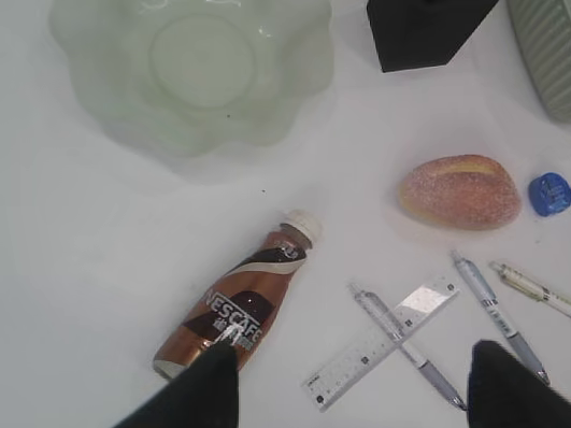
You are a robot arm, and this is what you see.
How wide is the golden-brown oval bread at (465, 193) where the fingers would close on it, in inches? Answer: 2.4 in
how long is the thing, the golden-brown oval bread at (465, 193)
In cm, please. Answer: 10.1 cm
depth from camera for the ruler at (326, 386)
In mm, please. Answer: 446 mm
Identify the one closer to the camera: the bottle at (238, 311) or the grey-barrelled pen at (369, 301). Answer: the bottle
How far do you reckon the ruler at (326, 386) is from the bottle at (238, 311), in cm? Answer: 11.2 cm
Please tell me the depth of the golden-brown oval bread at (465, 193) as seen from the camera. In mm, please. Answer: 443 mm
